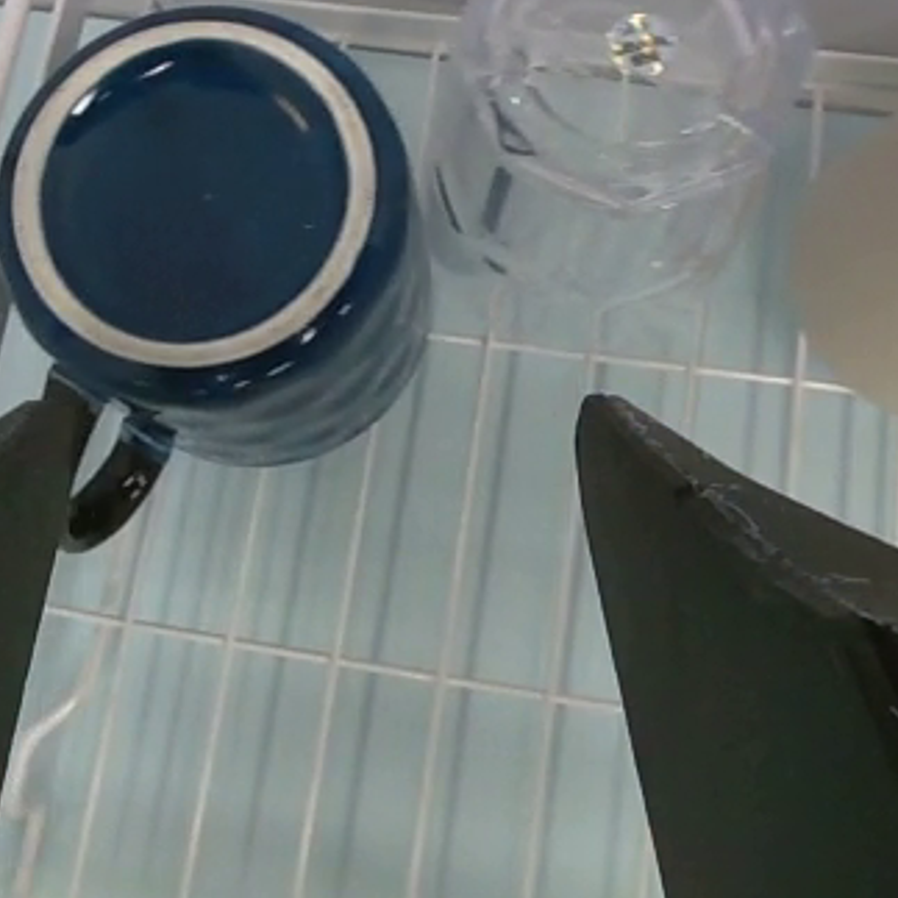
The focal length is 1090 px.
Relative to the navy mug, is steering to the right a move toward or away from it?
away from
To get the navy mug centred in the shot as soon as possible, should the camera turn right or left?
left
